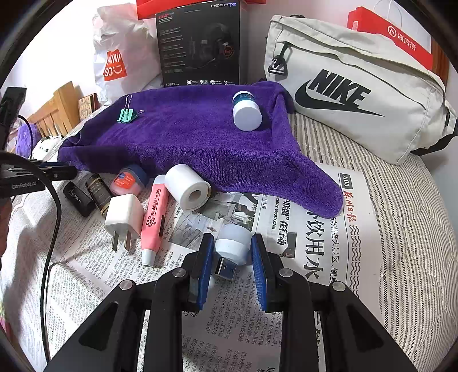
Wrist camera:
Q: To centre the white plug adapter in a zoomed-in view, which direction should the image itself be dragged, left or right?
A: right
Q: If a grasp were aimed at the exact centre of this view, on which side of the gripper would the white plug adapter be, left or right?
A: left
Q: If the image were rotated by two quarter turns, would the Vaseline jar sit on the right or left?
A: right
